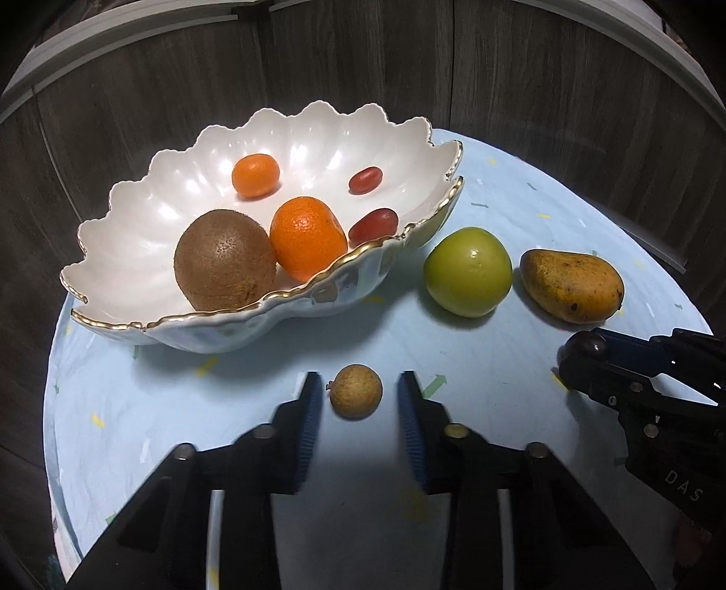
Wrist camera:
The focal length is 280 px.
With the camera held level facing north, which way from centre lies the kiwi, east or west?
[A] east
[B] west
[B]
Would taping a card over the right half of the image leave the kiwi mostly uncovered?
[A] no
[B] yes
[B]
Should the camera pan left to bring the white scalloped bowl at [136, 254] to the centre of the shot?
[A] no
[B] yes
[B]
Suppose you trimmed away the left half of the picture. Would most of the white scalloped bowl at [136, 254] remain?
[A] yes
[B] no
[B]
